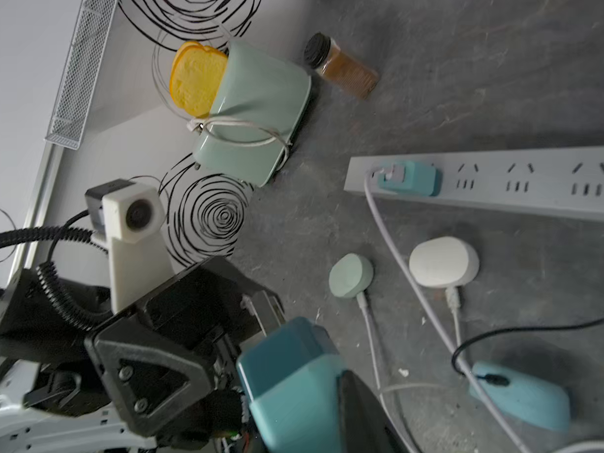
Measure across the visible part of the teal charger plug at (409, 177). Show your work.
Actual span ~ 6.8 cm
Edges: (379, 174), (441, 181)
Span in the image = sqrt((441 - 379)**2 + (181 - 174)**2) = 62 px
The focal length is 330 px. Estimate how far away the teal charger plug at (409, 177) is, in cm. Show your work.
Depth = focal length * actual span / span in the image = 330 * 6.8 / 62 = 36.2 cm
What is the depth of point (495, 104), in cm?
34.4
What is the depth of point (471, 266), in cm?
29.7
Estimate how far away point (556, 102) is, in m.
0.299
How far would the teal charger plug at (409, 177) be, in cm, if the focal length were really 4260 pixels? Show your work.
Depth = focal length * actual span / span in the image = 4260 * 6.8 / 62 = 467.2 cm
